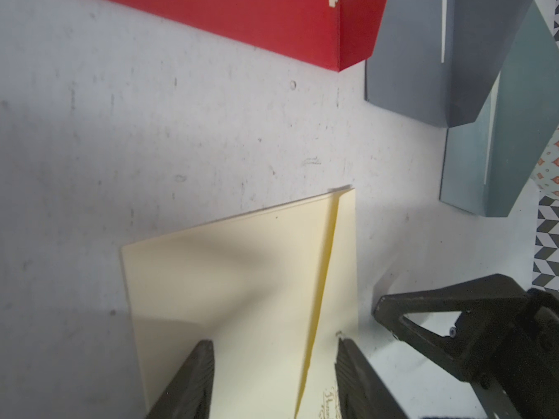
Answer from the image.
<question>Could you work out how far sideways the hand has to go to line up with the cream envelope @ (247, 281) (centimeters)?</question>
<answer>0.6 cm to the left.</answer>
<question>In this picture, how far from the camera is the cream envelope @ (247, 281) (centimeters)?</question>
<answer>11.1 cm.</answer>
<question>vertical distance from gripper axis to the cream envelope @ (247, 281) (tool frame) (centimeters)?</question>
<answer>0.7 cm up.</answer>
